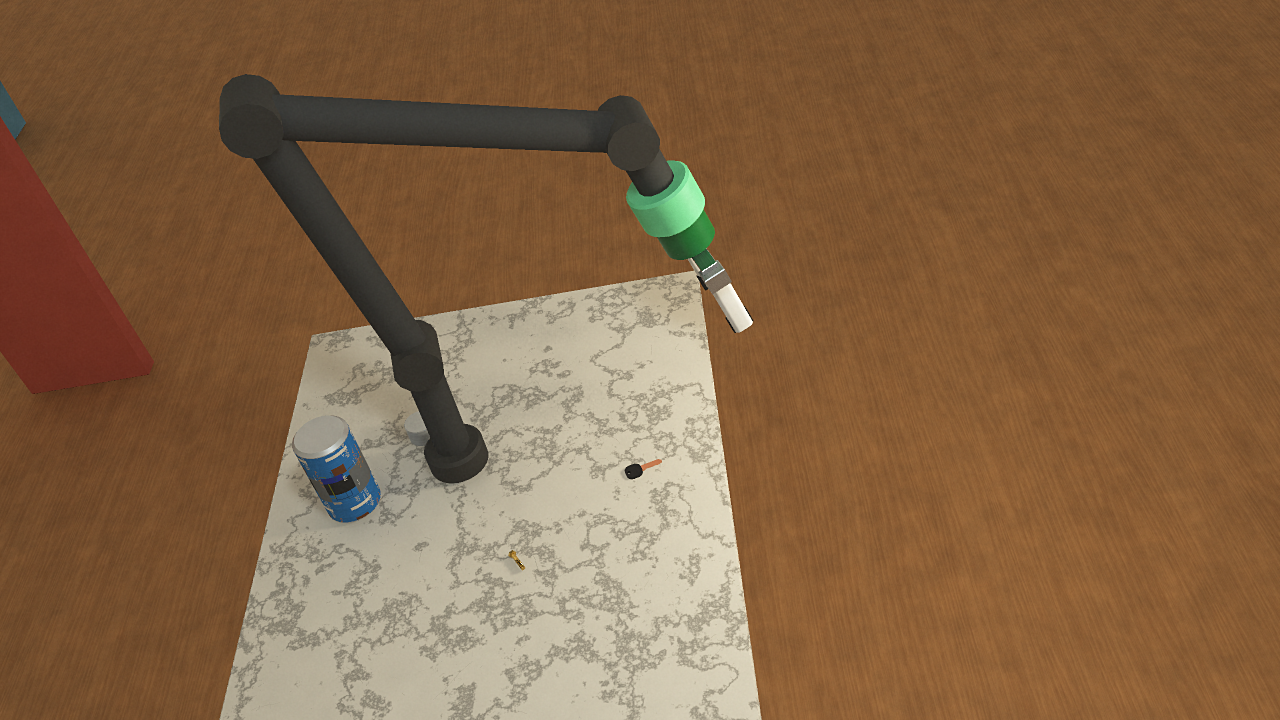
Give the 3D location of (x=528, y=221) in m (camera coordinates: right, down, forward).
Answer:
(-0.297, -0.369, 3.092)

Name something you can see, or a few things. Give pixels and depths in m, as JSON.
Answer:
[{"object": "key", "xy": [639, 469], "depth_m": 1.347}]

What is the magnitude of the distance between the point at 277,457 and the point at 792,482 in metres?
1.153

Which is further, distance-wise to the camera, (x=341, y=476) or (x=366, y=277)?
(x=341, y=476)

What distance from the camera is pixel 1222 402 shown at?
224.3 cm

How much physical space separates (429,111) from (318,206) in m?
0.142

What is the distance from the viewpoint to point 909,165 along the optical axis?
2.980 metres

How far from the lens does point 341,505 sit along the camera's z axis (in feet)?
4.403

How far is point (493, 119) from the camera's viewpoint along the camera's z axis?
112.2 centimetres

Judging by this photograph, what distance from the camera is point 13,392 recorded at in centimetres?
293.5

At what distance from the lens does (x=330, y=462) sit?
1296 millimetres

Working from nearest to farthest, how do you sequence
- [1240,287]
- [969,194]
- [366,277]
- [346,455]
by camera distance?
1. [366,277]
2. [346,455]
3. [1240,287]
4. [969,194]

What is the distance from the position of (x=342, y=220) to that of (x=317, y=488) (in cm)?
34.7

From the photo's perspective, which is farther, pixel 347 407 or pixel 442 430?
pixel 347 407

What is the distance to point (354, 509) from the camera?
4.432 ft

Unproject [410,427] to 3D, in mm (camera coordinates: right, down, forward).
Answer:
(-284, 83, 1434)

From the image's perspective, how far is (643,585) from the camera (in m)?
1.230

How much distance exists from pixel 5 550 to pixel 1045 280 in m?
2.360
